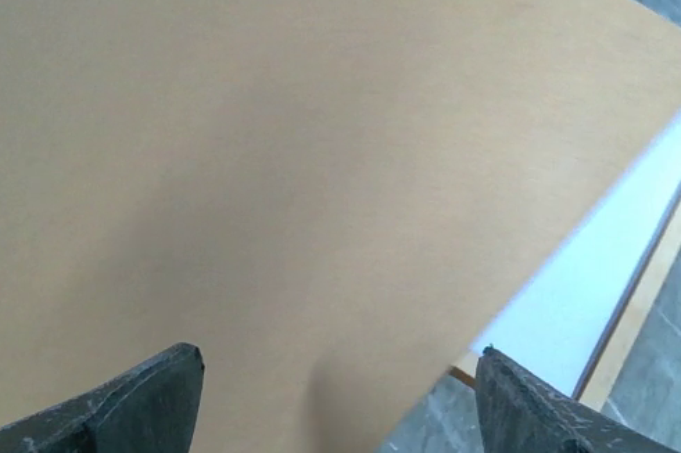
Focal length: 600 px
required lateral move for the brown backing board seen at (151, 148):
left
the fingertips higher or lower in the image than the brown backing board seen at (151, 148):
lower
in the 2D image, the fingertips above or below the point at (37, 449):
above
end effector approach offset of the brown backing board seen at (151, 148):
10.0 cm
